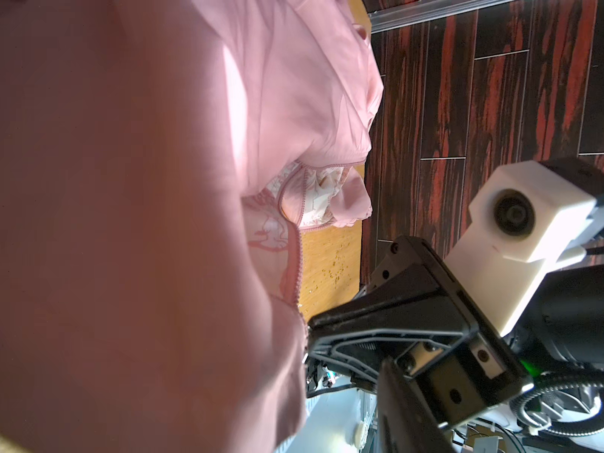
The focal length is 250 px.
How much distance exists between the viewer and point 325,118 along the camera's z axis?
0.746 feet

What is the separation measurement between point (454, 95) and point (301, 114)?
635 mm

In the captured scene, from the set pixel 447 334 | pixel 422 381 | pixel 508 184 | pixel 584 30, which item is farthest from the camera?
pixel 584 30

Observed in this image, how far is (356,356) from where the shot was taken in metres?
0.136

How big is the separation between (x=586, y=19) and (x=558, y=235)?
78.2 centimetres

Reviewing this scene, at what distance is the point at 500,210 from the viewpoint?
10.8cm

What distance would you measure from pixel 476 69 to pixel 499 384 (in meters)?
0.739

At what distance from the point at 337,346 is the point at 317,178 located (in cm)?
25.9

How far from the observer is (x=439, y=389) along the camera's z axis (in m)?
0.142

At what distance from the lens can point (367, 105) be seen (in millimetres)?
386

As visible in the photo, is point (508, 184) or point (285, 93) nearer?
point (508, 184)

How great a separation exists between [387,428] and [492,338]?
0.322 feet

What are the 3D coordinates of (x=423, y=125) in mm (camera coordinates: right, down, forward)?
(337, -260, 677)

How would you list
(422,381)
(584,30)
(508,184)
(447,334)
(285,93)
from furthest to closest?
(584,30) > (285,93) > (422,381) > (447,334) > (508,184)

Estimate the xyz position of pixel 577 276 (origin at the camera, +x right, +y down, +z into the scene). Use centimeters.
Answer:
(18.4, 3.1, 15.3)

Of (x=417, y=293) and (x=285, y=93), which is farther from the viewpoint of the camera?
(x=285, y=93)

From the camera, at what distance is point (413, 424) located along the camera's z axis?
62mm

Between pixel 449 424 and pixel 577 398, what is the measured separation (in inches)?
6.77

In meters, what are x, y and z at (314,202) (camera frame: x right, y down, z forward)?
(0.021, -0.033, 0.374)

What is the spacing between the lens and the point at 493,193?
0.108m

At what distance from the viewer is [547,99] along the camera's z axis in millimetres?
540

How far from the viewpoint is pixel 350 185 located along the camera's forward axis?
503 millimetres
